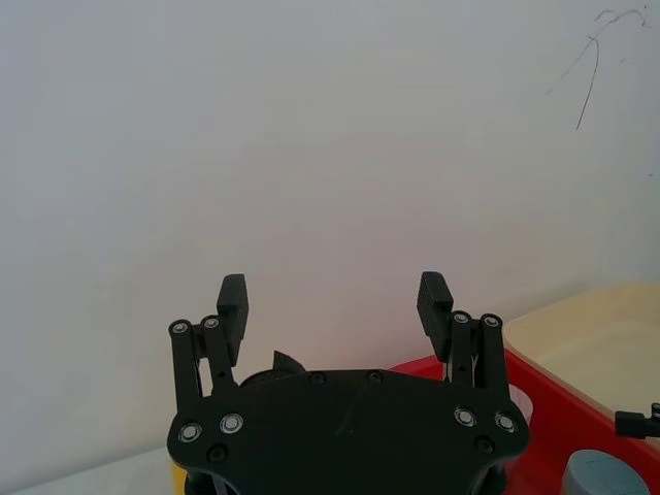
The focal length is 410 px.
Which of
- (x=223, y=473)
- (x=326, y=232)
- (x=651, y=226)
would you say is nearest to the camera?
(x=223, y=473)

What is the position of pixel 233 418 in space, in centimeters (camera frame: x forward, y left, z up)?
(11.2, 2.6, -4.7)

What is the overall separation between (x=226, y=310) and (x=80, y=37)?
0.243 meters

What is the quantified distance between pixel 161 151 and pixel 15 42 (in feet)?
0.356

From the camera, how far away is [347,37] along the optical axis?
0.349m

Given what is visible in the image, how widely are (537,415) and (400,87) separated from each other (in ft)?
1.154

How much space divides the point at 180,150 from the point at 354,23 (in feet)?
0.601

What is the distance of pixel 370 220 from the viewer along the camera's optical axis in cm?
42.3

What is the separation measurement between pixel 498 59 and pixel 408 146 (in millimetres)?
133

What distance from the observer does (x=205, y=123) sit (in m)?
0.326

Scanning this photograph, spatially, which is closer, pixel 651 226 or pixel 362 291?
pixel 362 291

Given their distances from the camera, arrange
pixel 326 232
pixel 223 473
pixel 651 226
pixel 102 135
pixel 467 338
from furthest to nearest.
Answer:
1. pixel 651 226
2. pixel 326 232
3. pixel 102 135
4. pixel 467 338
5. pixel 223 473

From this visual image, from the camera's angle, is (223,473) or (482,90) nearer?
(223,473)

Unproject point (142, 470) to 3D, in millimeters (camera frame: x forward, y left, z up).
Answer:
(373, 173, -206)

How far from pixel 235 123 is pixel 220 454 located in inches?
11.15

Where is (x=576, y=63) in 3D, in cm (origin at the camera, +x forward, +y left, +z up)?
(46.2, -28.5, 21.4)

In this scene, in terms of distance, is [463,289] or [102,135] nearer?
[102,135]

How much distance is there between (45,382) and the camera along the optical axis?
347mm

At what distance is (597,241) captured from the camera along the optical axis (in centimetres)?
60.2

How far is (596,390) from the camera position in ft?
1.810

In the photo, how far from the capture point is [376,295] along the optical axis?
46.1cm

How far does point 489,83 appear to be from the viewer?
0.424m

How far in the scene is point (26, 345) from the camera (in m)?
0.331
